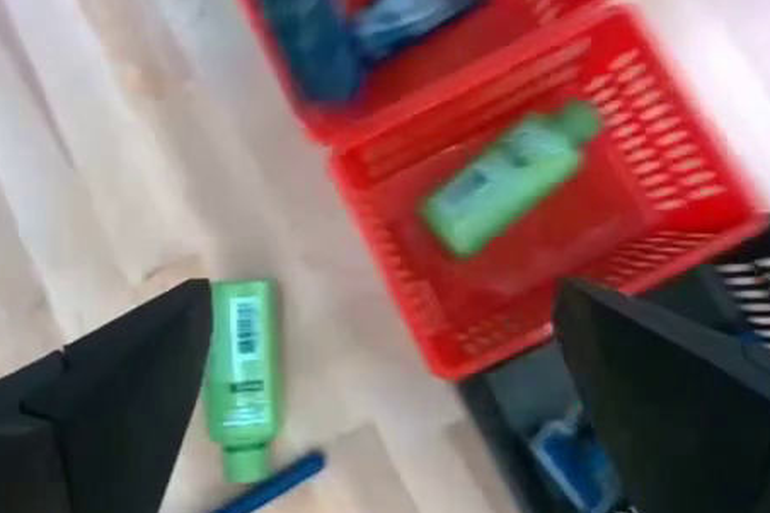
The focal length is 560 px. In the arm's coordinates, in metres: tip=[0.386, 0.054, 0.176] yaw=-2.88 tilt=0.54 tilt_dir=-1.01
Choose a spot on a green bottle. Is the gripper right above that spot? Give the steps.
Green bottle: pixel (528, 162)
Where the gripper would land: (422, 303)
Error right in the picture ≈ 0.051 m
Error up in the picture ≈ 0.067 m
Picture right, in the arm's axes = (cos(yaw), sin(yaw)) = (cos(-2.88), sin(-2.88)) = (-0.966, -0.259)
Picture up, in the arm's axes = (-sin(yaw), cos(yaw)) = (0.259, -0.966)
Move = error right * picture right + error up * picture up = 0.051 * (-0.966, -0.259) + 0.067 * (0.259, -0.966) = (-0.032, -0.078) m
New position = tip + move = (0.386, 0.054) + (-0.032, -0.078) = (0.354, -0.024) m
Distance to move = sqrt((-0.032)^2 + (-0.078)^2) = 0.084 m
Lined up (within 0.02 m)? 0.084 >= 0.02, so no
